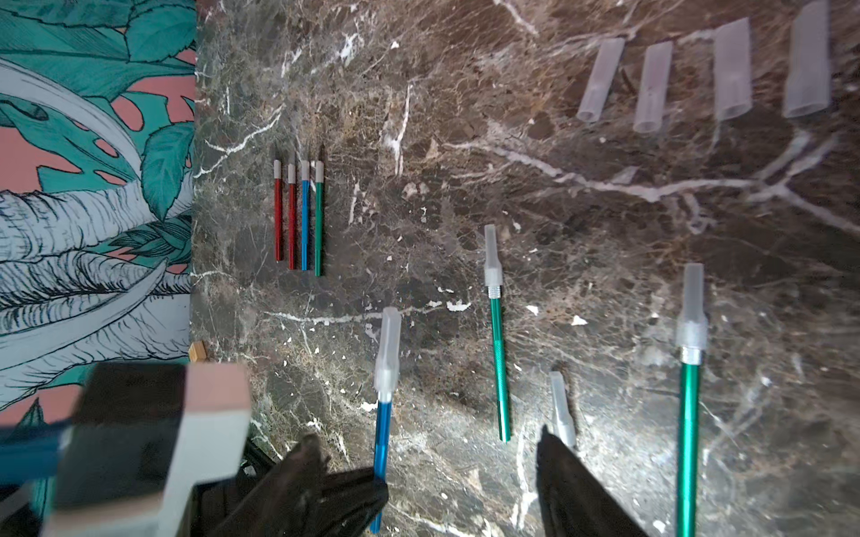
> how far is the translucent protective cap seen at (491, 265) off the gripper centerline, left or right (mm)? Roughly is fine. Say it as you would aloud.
forty-five millimetres right
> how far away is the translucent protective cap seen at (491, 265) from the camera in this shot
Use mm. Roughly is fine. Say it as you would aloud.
two hundred twelve millimetres
